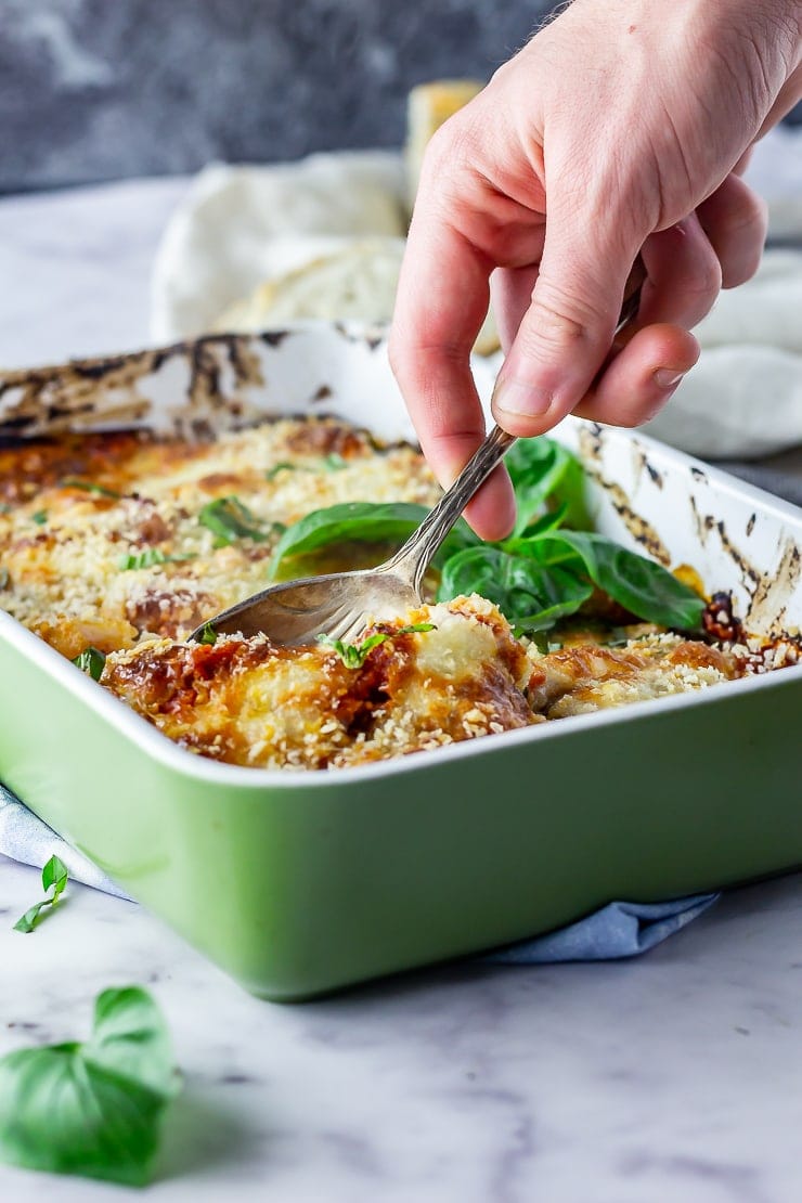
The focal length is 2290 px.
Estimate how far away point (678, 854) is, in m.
0.556
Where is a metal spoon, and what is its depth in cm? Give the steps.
Position in the image: (387, 579)
Edge pixels: (189, 636), (644, 275)
Size in the image = sqrt((644 - 189)**2 + (636 - 275)**2) = 581 px
True size ~ 15.7 cm
Distance from the camera = focal length * true size / size in the image = 2290 * 15.7 / 581 = 61.9 cm
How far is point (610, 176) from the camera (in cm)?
55.3
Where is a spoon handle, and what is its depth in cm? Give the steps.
Position in the image: (481, 469)
Edge pixels: (397, 576), (645, 270)
Size in the image = sqrt((645 - 397)**2 + (576 - 270)**2) = 394 px
True size ~ 10.7 cm
Distance from the camera = focal length * true size / size in the image = 2290 * 10.7 / 394 = 62.2 cm
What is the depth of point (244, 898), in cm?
51.8
